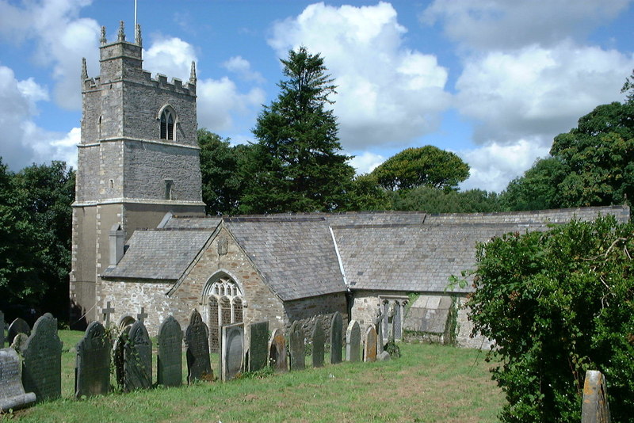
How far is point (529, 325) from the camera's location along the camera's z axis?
7074 millimetres

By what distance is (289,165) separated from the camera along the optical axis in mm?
43219

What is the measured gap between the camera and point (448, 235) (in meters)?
22.2

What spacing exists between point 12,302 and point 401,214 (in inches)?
936

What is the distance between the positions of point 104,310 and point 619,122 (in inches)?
1202

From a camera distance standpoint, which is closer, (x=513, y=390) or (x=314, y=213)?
(x=513, y=390)

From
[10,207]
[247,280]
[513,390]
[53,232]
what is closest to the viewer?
[513,390]

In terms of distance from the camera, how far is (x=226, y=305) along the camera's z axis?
19.7 meters

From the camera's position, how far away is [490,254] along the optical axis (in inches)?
285

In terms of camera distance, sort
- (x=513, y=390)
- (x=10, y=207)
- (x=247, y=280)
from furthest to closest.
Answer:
1. (x=10, y=207)
2. (x=247, y=280)
3. (x=513, y=390)

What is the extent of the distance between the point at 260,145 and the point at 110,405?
3541cm

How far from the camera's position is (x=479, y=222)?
26.3 m

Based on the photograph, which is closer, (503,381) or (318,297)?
(503,381)

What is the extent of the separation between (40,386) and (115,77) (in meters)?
27.7

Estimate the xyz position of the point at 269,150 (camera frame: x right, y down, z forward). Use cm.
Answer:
(-369, -473, 4431)

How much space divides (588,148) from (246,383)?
1126 inches

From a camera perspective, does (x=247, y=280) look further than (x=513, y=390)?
Yes

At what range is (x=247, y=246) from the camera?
1928 cm

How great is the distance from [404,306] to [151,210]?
19.9m

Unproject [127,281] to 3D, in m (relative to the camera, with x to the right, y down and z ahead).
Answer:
(-8.96, 3.33, 27.31)

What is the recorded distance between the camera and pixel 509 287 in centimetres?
691

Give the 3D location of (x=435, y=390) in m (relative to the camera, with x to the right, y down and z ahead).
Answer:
(2.40, 3.62, 11.66)

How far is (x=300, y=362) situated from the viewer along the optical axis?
14.0 m
